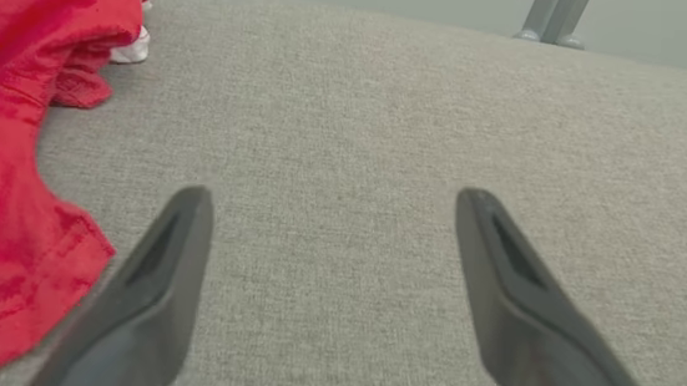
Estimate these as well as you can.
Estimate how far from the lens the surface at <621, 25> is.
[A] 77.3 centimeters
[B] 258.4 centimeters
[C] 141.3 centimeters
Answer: A
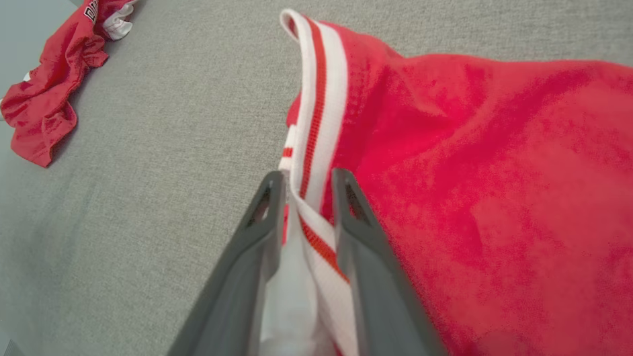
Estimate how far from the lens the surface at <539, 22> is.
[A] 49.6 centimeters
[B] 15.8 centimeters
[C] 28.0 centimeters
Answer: B
